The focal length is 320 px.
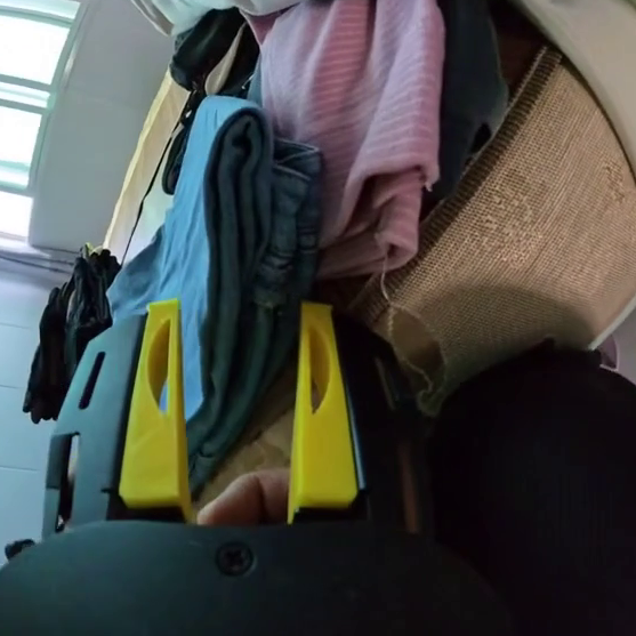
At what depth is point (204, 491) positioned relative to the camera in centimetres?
27.8

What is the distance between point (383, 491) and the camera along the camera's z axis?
0.066 meters

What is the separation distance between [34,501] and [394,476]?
7.679ft

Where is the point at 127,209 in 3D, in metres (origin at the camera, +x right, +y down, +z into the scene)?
(-0.760, -0.456, 1.104)

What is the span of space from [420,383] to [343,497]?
0.437 ft

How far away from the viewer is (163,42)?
1.500 meters

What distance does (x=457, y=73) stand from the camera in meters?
0.105

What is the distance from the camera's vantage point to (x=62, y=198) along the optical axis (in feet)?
6.334

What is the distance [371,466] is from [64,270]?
10.421ft

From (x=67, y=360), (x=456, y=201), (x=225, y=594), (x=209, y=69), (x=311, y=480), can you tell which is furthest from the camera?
(x=67, y=360)

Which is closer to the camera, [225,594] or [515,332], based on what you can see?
[225,594]

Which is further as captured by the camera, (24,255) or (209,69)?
(24,255)

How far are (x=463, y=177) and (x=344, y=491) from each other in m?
0.145

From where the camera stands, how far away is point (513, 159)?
5.13 inches

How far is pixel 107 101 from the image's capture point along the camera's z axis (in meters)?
1.609

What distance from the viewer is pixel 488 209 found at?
0.471 ft

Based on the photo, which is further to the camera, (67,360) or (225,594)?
(67,360)

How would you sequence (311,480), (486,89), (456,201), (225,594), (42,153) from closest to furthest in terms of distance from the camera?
(225,594)
(311,480)
(486,89)
(456,201)
(42,153)

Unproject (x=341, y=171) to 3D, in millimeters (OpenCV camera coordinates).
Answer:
(15, -75, 158)

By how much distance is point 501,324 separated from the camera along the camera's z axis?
0.536ft

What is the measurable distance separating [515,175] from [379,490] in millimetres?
149

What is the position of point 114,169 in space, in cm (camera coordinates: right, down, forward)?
(-151.1, -117.8, 197.3)
